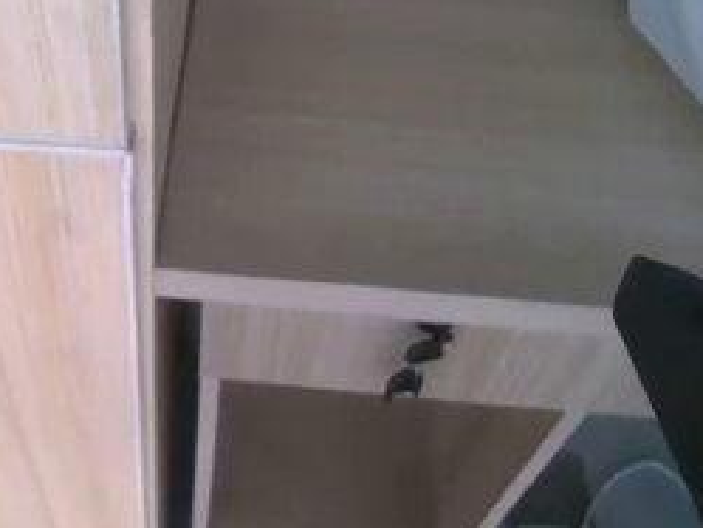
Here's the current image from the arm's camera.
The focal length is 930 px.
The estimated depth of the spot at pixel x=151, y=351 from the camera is 55.3 cm.
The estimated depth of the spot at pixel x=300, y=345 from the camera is 58.5 cm.
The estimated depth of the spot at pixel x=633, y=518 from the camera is 122.9 cm.
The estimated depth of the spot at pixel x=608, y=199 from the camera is 59.8 cm.
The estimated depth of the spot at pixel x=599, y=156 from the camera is 61.9 cm.
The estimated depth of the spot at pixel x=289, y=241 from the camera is 53.6 cm.
